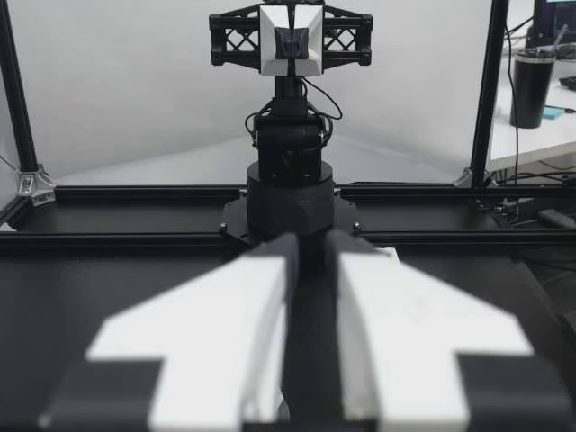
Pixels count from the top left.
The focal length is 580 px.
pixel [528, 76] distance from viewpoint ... 116.2 centimeters
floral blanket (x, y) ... not in view
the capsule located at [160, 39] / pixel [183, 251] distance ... no capsule visible
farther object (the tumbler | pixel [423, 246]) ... the tumbler
